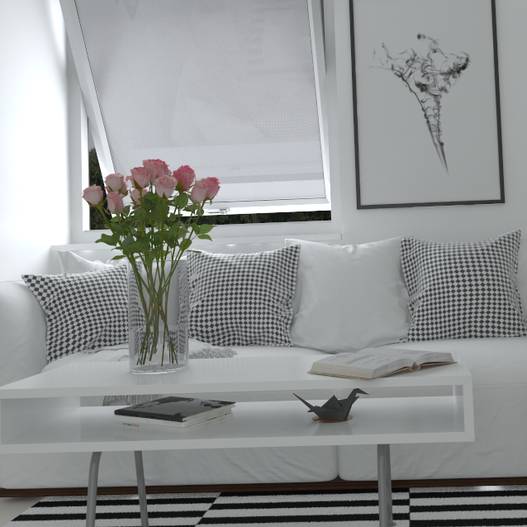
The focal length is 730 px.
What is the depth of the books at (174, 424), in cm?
202.9
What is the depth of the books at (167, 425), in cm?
202.5
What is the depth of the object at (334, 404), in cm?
199.8
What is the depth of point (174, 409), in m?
2.028
